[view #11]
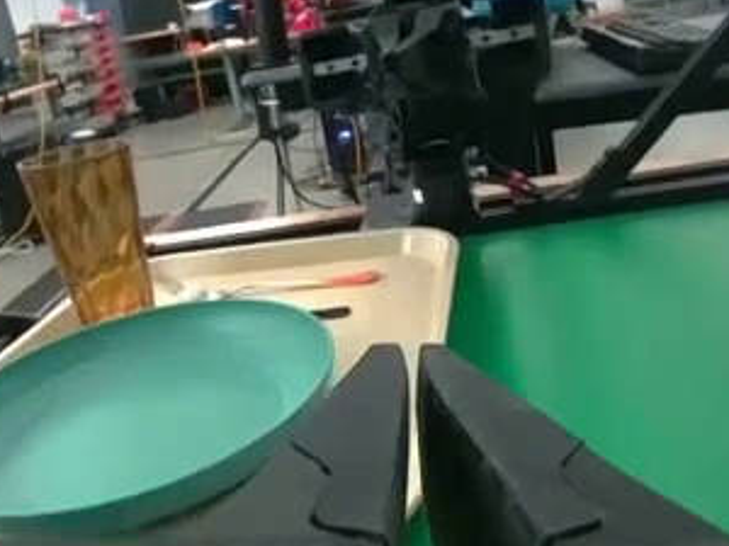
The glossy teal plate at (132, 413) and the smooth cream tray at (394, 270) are 13.3 inches apart.
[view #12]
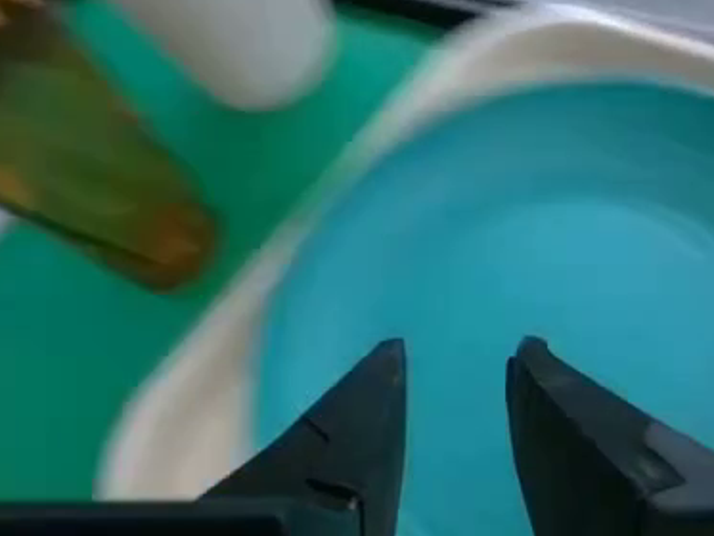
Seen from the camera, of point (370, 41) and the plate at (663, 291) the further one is point (370, 41).
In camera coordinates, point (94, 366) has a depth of 15.7 inches.
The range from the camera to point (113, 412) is 14.7 inches.
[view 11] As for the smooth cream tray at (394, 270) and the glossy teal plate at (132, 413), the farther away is the smooth cream tray.
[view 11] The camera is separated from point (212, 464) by 16.7 inches.
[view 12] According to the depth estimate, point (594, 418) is 2.8 inches from the camera.
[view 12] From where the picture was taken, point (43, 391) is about 15.9 inches away.
